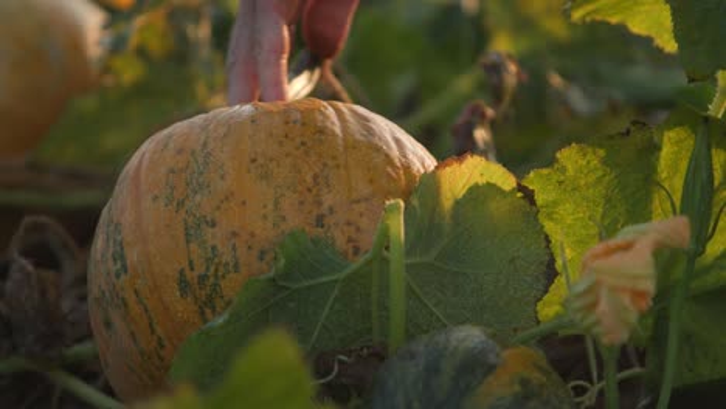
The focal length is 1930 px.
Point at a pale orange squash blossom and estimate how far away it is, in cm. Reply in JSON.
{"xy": [622, 278], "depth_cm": 90.5}
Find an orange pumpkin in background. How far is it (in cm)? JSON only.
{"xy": [231, 217], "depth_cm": 109.3}
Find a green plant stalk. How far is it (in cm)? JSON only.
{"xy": [396, 274], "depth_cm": 99.2}
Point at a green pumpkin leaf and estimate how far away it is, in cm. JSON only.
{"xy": [441, 274], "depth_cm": 104.4}
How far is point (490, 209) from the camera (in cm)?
104.3
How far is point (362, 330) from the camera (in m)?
1.045
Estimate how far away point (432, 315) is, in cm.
104.6
